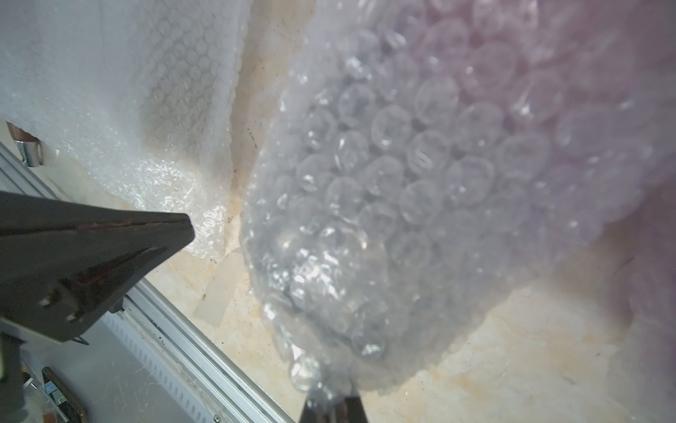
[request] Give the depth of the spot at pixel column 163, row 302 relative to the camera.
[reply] 299 mm
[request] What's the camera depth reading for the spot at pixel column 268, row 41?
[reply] 167 mm
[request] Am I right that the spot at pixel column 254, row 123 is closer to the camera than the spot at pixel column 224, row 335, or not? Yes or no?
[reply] Yes
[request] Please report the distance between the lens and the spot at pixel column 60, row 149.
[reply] 326 mm
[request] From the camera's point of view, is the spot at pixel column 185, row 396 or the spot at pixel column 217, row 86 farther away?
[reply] The spot at pixel column 185, row 396
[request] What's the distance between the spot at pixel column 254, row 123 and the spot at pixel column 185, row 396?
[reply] 343 mm
